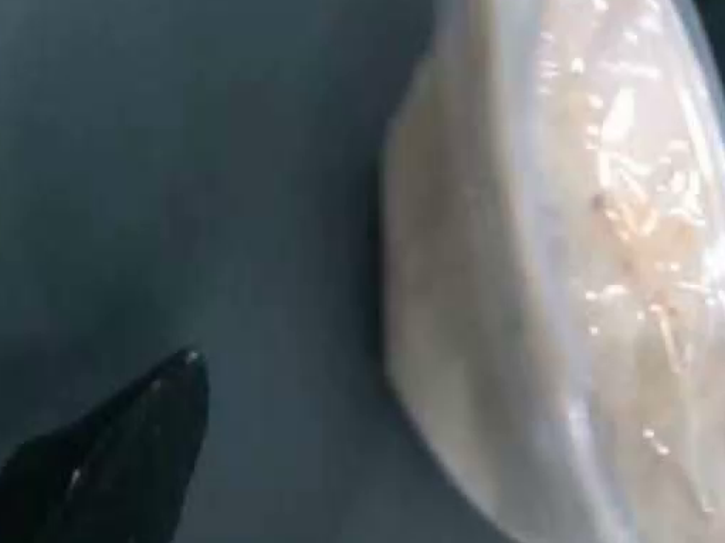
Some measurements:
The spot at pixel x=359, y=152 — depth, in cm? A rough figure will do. The depth is 17 centimetres.
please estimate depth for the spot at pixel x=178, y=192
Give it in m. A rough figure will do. About 0.13 metres.
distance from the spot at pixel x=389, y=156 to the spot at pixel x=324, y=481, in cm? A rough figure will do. 6 centimetres or so.
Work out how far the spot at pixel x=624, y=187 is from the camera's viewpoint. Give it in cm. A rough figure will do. Its depth is about 19 centimetres.
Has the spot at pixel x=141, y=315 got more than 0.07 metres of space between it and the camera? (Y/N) Y
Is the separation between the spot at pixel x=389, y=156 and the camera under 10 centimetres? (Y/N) N
